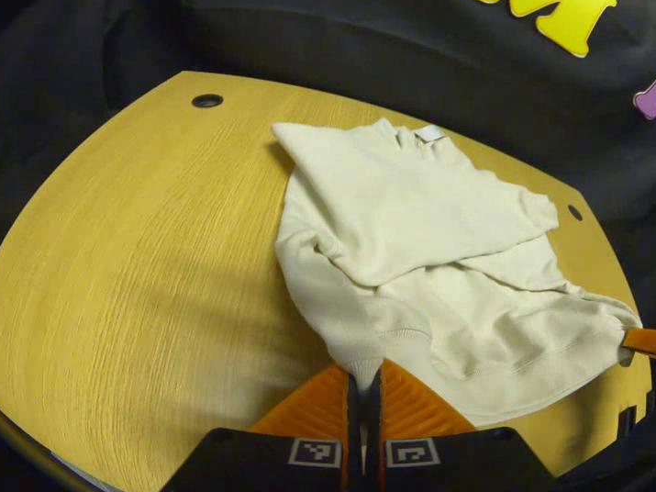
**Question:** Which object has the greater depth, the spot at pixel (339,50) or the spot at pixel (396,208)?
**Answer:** The spot at pixel (339,50).

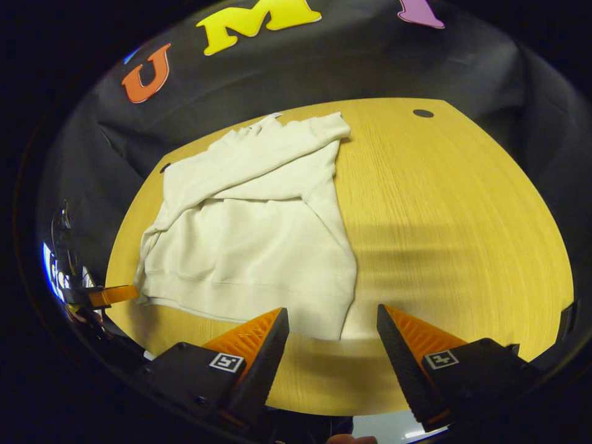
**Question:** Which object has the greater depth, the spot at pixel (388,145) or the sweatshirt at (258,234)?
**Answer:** The spot at pixel (388,145).

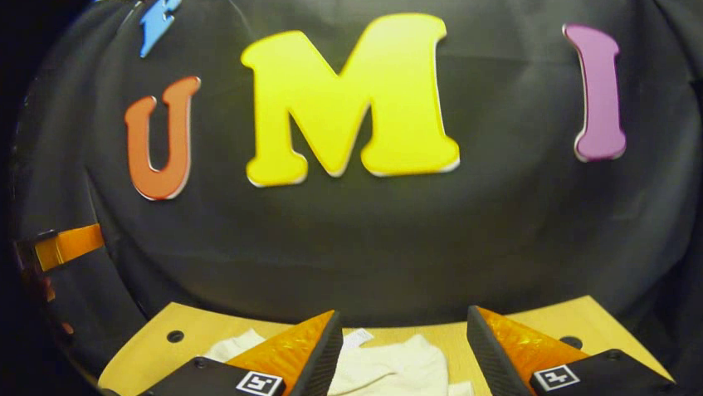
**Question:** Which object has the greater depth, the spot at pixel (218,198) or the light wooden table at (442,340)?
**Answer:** The spot at pixel (218,198).

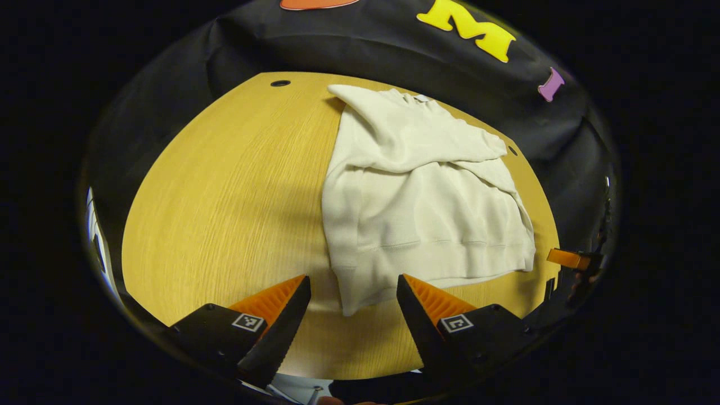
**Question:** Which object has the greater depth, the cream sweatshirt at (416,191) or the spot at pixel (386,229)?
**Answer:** The cream sweatshirt at (416,191).

